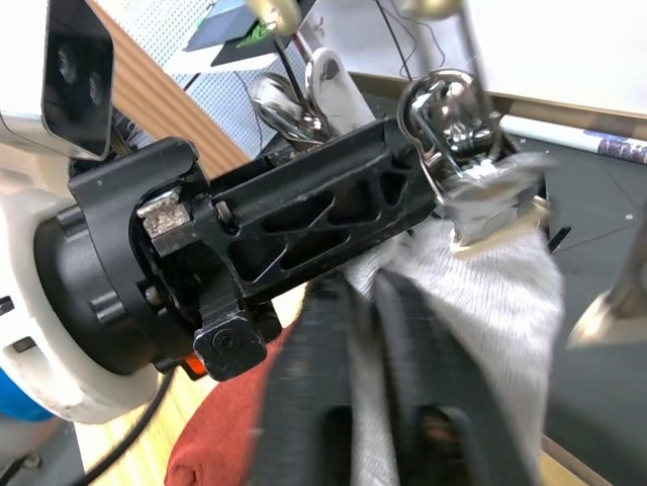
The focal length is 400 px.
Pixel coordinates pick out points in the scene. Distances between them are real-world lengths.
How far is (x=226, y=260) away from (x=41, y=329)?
4.2 cm

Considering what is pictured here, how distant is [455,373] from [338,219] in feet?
0.141

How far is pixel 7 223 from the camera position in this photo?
0.293 ft

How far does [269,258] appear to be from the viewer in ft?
0.298

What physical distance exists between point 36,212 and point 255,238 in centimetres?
5.7

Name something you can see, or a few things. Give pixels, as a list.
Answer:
- metal clip (474,183)

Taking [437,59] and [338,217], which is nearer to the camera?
[338,217]

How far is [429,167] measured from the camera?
95 millimetres

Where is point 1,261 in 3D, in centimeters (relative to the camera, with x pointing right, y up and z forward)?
(-7.1, -0.4, 8.6)

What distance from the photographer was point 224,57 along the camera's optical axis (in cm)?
89.8

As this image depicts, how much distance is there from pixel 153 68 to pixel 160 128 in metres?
0.056

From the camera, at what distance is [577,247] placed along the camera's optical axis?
0.866m

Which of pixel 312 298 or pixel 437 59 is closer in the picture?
pixel 312 298

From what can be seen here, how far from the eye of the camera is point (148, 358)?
0.102 m

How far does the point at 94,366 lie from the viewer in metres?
0.093

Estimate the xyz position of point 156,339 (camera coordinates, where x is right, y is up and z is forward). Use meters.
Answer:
(-0.040, -0.023, 0.094)

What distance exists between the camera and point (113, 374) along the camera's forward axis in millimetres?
97

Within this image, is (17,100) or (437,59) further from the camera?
(437,59)
